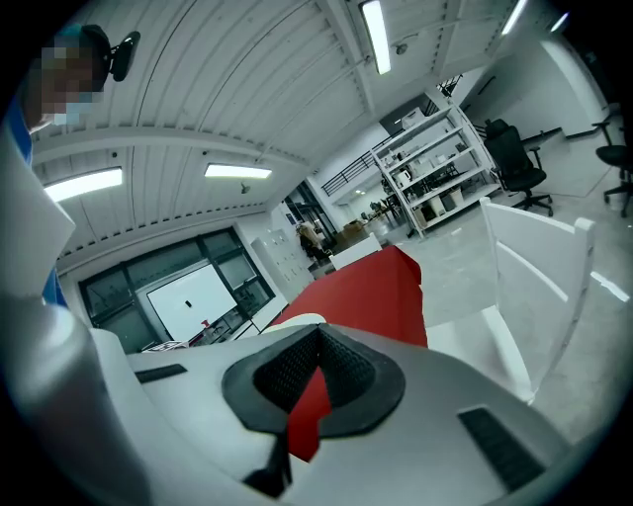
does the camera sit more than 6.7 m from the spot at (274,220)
nope
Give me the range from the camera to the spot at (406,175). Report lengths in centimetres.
about 212.2 cm
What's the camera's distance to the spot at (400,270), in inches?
about 18.4 in
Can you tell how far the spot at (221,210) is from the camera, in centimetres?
about 284.6 cm
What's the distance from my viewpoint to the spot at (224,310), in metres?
about 1.979 m
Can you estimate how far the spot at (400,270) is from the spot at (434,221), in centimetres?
about 239.0 cm
